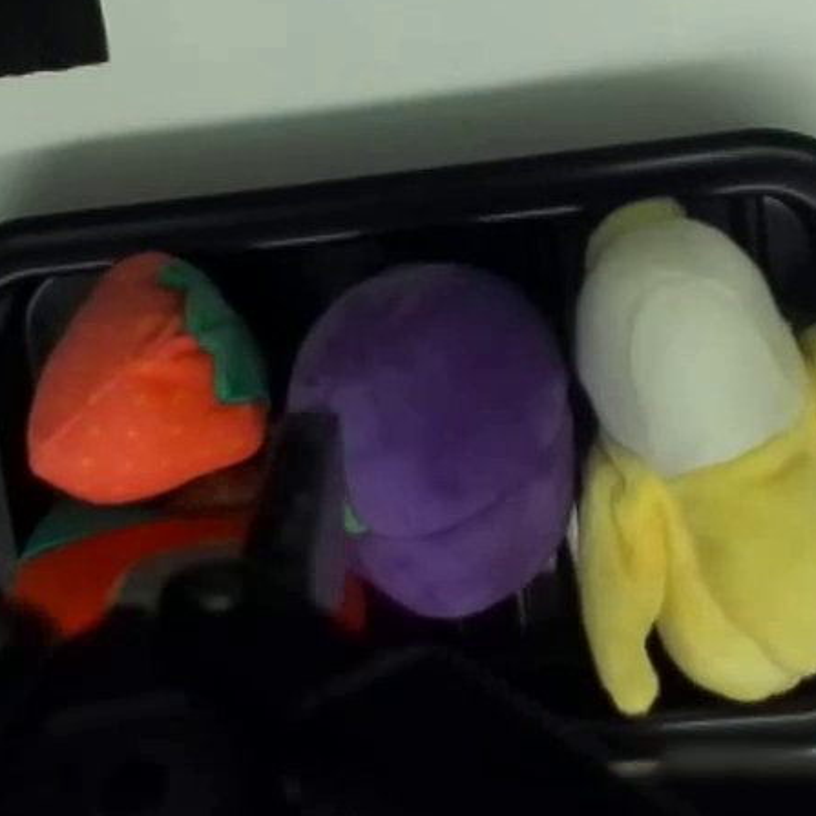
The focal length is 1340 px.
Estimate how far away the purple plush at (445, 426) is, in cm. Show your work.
Physical span ≈ 7.8 cm
Endpoints: (378, 274), (516, 588)
Apparent span = √((516 - 378)² + (588 - 274)²) = 343 px
Distance = focal length · physical span / apparent span = 1340 · 7.8 / 343 = 30.5 cm
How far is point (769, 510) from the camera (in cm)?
28.8
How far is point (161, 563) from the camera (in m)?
0.30
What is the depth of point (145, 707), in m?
0.11
